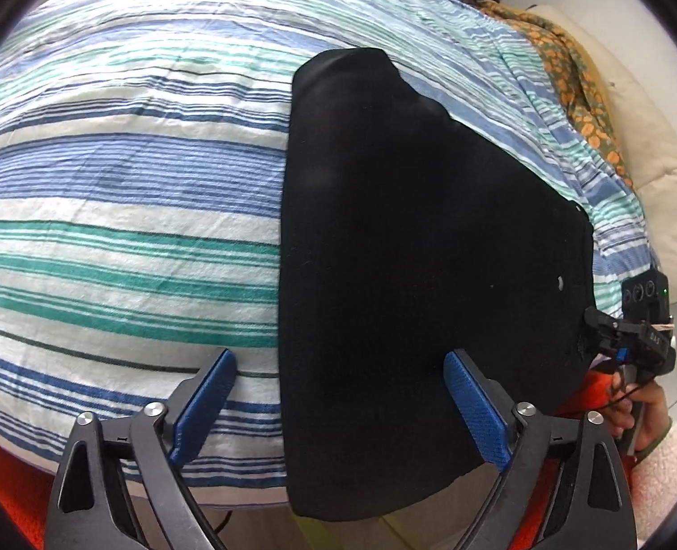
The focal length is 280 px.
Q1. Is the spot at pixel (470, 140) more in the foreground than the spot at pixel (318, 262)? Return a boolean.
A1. false

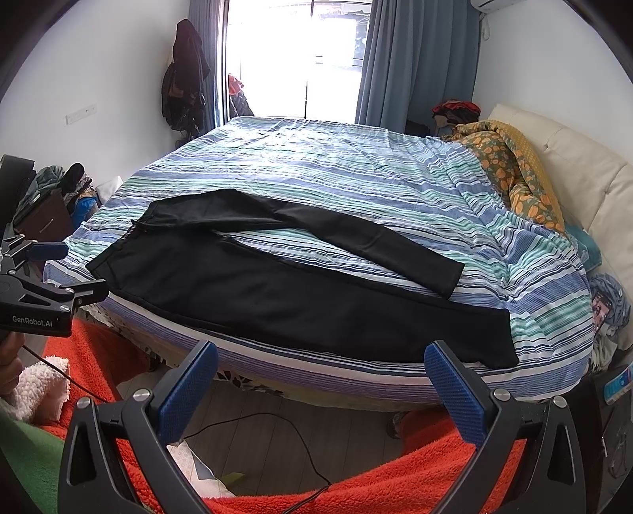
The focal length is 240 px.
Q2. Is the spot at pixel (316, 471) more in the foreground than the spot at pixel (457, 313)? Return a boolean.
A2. false

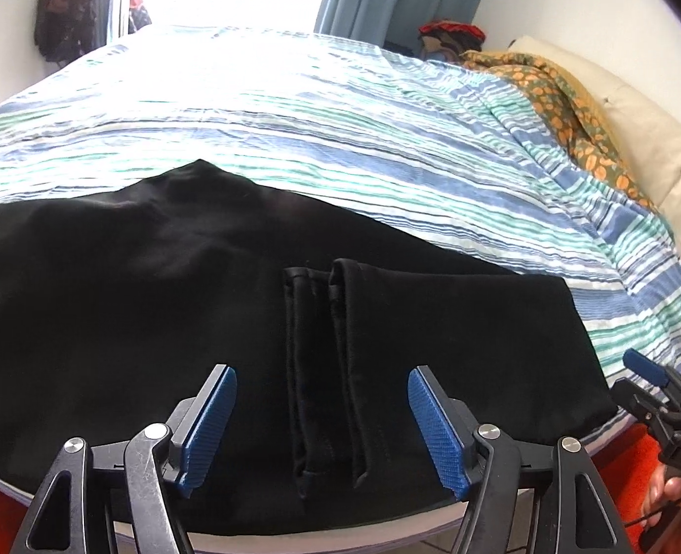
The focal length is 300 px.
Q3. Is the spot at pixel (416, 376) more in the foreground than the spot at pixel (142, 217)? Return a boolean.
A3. true

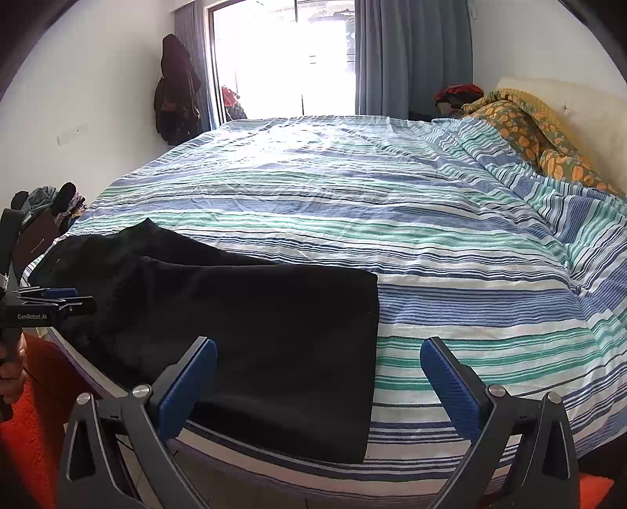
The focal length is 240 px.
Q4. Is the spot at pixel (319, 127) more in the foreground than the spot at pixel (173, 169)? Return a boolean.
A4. false

